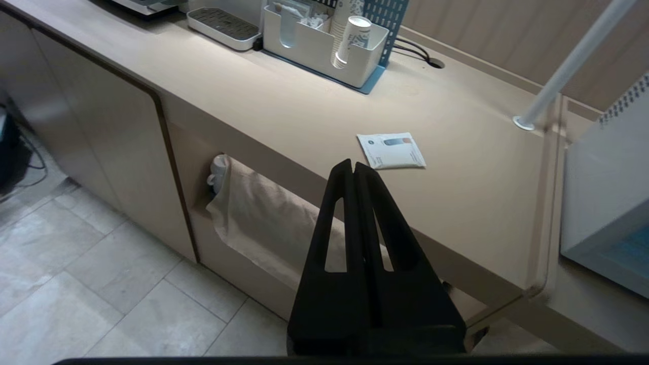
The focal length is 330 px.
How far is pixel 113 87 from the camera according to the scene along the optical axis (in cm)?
79.5

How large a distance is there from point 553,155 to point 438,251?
399 mm

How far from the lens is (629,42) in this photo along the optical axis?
0.81m

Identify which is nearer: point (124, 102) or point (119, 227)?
point (124, 102)

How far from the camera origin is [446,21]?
968 millimetres

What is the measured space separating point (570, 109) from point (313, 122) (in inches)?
29.65

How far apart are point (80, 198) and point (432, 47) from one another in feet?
5.08

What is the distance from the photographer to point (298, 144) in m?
0.65

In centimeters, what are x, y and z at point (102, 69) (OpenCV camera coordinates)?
(-50.9, -27.3, 76.3)

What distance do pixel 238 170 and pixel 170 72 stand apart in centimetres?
33.6

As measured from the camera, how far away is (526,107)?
896 mm

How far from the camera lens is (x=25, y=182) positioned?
147.2cm

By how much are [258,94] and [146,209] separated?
0.78m

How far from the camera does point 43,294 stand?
121.4 cm

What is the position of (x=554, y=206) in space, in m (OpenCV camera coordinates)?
(0.438, 0.036, 0.623)

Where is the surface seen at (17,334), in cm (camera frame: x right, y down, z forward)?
(-102.9, 49.7, 112.8)

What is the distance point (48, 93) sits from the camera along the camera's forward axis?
1013 millimetres

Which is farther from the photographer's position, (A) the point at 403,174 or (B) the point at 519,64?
(B) the point at 519,64

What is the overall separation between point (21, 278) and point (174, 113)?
1059mm

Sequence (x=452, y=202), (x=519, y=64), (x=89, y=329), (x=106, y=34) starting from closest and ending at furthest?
1. (x=452, y=202)
2. (x=106, y=34)
3. (x=519, y=64)
4. (x=89, y=329)

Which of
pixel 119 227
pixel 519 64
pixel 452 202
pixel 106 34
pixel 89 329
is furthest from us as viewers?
pixel 119 227

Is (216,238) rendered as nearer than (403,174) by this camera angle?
No

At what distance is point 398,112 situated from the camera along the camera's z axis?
2.531 ft
